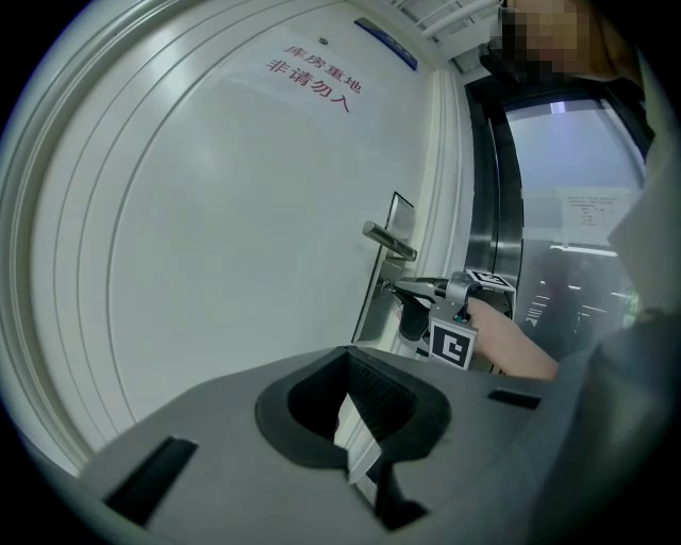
Operator: which is nearer, the surface at (409,151) or the handle at pixel (387,240)
Robot: the handle at pixel (387,240)
Operator: which is nearer, the surface at (275,340) or the surface at (384,161)
Robot: the surface at (275,340)
Operator: which is nearer, the surface at (437,225) or the surface at (270,253)
Robot: the surface at (270,253)
Operator: which is nearer, the surface at (252,329) or the surface at (408,168)
Robot: the surface at (252,329)
Operator: how far between the surface at (437,225) and the handle at pixel (387,240)
A rough figure will do.
Robot: 21 cm
Operator: Compute the norm of the vector from the surface at (275,340) to the surface at (408,168). A rough figure will do.
Robot: 46 cm
